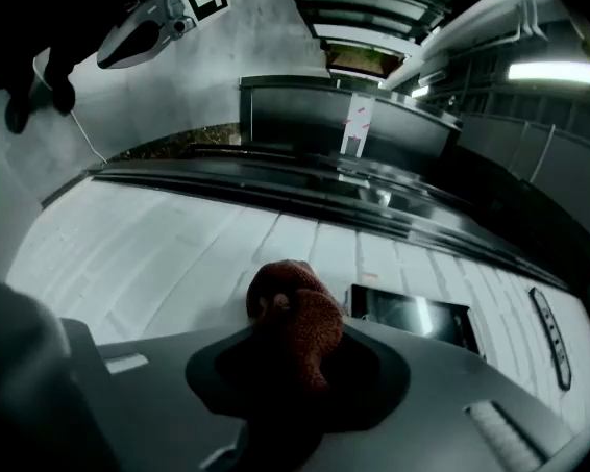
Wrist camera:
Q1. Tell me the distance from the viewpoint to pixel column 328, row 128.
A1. 165 cm.

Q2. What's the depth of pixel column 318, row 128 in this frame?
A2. 167 cm.

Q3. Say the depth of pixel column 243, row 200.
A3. 25 cm.

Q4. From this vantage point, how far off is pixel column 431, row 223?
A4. 21 cm.

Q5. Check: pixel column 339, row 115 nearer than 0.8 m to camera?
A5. No.

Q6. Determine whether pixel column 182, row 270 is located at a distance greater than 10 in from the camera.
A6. No.

